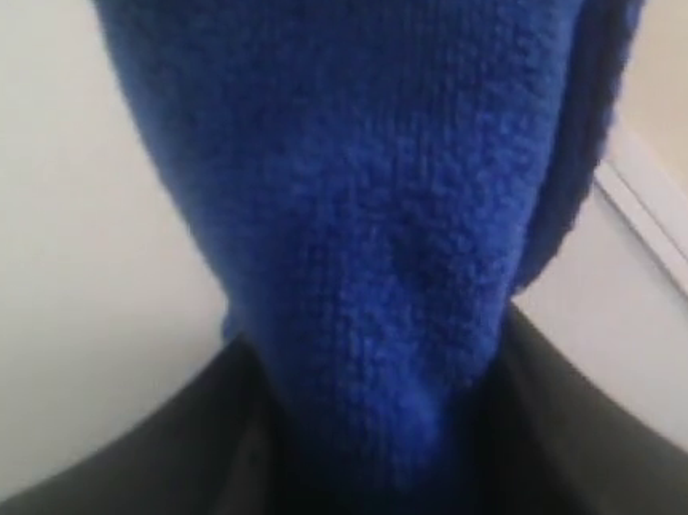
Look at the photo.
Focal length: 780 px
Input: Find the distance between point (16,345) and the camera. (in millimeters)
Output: The depth is 146 millimeters.
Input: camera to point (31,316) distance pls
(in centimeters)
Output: 14.8 centimeters.
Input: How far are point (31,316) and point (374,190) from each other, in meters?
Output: They're about 0.090 meters apart.
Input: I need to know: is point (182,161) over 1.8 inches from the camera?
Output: Yes
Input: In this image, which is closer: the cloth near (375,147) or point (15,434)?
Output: Closer: the cloth near (375,147)
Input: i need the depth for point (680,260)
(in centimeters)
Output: I'd say 15.9 centimeters.
